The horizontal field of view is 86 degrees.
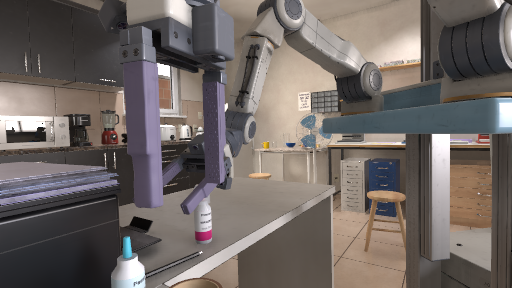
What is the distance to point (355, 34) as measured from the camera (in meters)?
3.733

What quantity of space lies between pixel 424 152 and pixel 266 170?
3.905m

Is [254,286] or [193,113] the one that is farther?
[193,113]

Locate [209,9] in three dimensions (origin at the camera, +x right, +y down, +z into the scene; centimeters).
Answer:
(-3.4, -9.8, 19.9)

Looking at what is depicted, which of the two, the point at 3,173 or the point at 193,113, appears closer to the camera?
the point at 3,173

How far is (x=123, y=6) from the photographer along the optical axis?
0.250m

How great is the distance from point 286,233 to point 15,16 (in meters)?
2.836

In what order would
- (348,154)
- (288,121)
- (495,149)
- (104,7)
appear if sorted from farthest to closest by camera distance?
(288,121)
(348,154)
(495,149)
(104,7)

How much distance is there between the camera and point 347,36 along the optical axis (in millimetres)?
3793

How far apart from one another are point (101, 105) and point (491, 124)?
359.9 cm

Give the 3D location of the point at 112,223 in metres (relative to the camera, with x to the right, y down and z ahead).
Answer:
(-0.226, 0.125, 0.430)

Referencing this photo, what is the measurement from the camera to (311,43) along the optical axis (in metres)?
0.666

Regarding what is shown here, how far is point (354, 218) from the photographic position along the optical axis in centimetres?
306.3

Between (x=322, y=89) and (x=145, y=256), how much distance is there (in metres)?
3.814

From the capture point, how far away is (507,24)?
1.300 feet

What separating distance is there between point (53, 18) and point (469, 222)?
14.622 ft

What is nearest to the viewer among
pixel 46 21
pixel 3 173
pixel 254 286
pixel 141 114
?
pixel 141 114

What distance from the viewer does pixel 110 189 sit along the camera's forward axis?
427 mm

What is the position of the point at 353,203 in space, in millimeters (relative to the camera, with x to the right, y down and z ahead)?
(1181, 721, 3307)

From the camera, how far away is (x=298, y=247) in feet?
4.328

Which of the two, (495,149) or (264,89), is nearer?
(495,149)

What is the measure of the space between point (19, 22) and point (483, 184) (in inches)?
173.73

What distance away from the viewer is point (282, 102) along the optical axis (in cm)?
441.2
